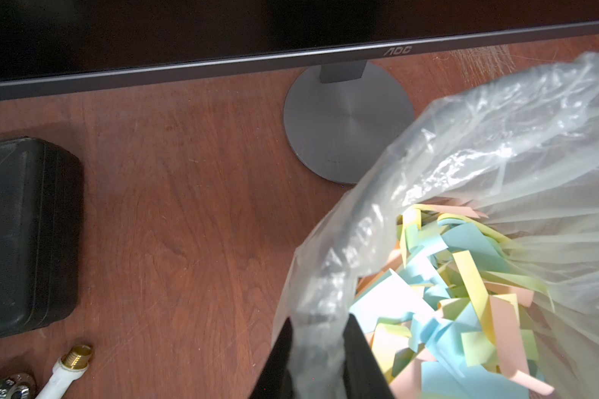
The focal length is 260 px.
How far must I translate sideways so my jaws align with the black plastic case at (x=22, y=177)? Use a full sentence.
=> To be in line with the black plastic case at (x=22, y=177), the fingertips should slide 0.301 m to the left.
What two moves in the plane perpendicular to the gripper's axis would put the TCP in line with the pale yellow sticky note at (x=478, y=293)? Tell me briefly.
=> It's 0.103 m to the right and 0.054 m down.
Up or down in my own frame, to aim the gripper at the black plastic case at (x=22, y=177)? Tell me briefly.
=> Shift down.
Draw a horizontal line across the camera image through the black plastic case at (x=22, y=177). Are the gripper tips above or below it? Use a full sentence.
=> The gripper tips appear below the black plastic case at (x=22, y=177) in the camera image.
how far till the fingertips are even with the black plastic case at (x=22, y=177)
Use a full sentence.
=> The along-axis distance from the fingertips to the black plastic case at (x=22, y=177) works out to 0.166 m.
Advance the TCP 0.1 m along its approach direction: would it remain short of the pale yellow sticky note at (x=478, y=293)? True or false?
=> false
